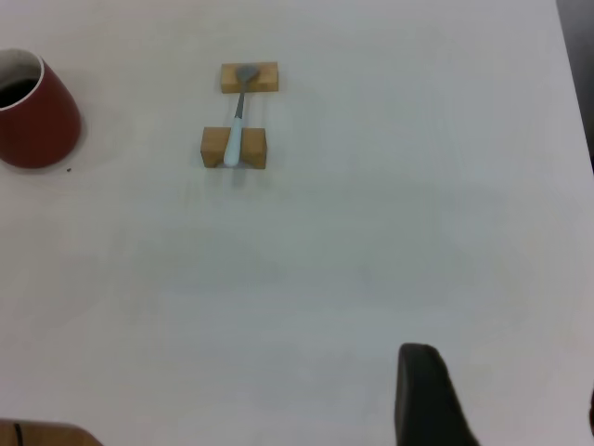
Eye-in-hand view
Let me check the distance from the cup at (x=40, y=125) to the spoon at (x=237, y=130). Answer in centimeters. 18.6 cm
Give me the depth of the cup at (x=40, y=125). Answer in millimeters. 542 mm
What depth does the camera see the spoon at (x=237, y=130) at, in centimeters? 54.8 cm
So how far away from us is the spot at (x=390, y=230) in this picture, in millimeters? 534 mm
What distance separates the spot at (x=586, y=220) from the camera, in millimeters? 533 mm
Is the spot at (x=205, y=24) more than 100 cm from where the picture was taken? no
